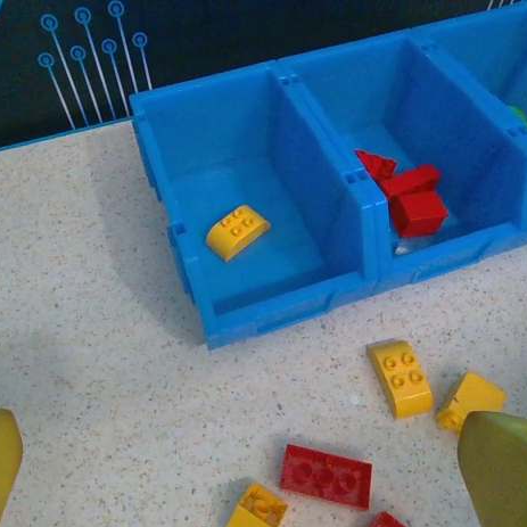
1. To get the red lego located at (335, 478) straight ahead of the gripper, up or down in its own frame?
Down
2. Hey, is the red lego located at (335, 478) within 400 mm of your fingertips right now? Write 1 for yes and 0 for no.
1
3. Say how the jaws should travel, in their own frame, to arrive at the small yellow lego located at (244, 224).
Right: 7 mm, then down: 87 mm, then forward: 353 mm
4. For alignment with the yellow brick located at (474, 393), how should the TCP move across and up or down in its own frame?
Right: 184 mm, then down: 165 mm
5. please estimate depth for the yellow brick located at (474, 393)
339 mm
